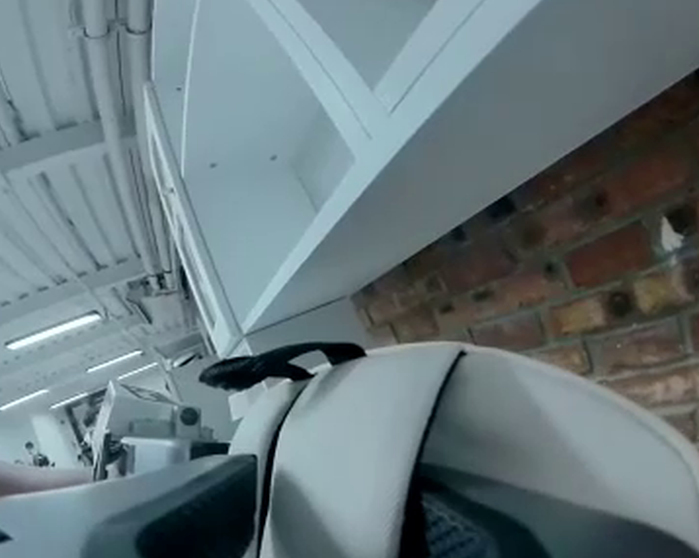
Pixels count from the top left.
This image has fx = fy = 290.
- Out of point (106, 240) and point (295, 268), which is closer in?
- point (295, 268)
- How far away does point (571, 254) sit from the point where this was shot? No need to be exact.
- approx. 13 in
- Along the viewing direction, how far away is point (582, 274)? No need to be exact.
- approx. 13 in
